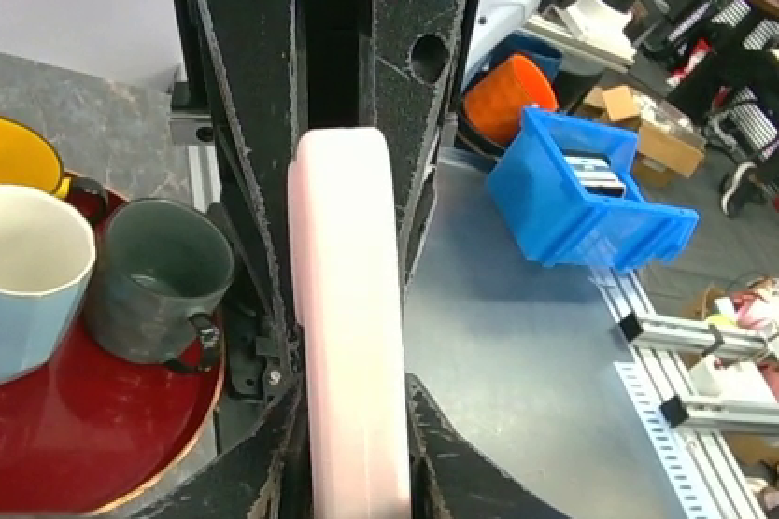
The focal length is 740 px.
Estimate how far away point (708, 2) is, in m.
3.966
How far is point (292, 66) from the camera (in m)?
0.144
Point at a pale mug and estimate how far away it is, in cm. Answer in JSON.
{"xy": [6, 277], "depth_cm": 39.8}
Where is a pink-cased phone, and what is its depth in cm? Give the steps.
Location: (339, 178)
Endpoints: (308, 403), (405, 396)
Size in the image = √((405 − 308)² + (403 − 396)²) = 97 px
True size ≈ 1.2 cm
Distance = focal length × true size / size in the image = 740 × 1.2 / 97 = 9.2 cm
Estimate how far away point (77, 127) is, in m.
0.652
